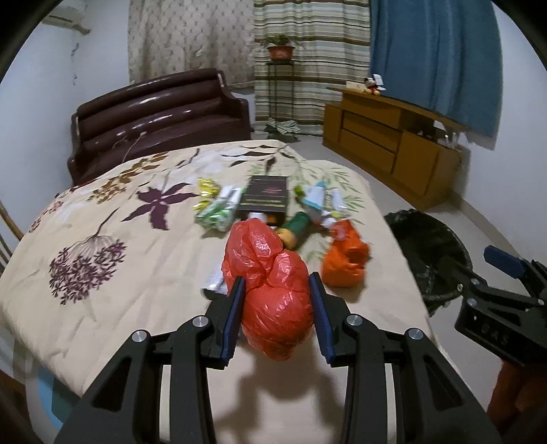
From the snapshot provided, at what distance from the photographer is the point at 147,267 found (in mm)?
198

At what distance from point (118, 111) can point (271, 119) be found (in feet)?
5.810

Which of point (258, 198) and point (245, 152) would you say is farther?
point (245, 152)

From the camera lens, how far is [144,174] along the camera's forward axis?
1.229ft

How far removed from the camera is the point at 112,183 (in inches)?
14.19

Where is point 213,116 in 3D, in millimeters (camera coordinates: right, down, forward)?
(-702, -1240, 2001)

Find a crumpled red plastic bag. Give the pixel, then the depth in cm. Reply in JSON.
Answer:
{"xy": [274, 290], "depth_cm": 10.4}

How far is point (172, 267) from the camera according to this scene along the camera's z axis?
7.93 inches

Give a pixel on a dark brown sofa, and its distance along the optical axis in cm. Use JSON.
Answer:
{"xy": [161, 113], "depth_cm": 179.1}

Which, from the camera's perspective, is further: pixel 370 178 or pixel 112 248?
pixel 370 178

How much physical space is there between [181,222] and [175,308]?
0.126 m

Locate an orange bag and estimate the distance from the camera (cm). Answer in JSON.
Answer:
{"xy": [345, 260], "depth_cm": 16.8}

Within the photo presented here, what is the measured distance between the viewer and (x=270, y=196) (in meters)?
0.260

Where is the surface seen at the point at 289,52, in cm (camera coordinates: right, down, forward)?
(13.1, -181.8, 157.5)

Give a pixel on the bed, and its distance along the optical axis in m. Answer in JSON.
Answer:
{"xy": [376, 250], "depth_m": 0.215}

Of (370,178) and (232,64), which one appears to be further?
(232,64)

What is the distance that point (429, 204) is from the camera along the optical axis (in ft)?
4.093

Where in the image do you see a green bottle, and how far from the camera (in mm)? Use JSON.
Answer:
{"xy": [297, 229], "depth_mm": 219}

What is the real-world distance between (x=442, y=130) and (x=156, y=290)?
1.803m

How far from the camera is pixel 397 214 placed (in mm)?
445

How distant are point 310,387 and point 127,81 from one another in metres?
3.030

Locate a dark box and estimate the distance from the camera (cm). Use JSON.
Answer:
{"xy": [267, 195], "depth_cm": 26.2}

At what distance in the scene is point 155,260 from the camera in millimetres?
207
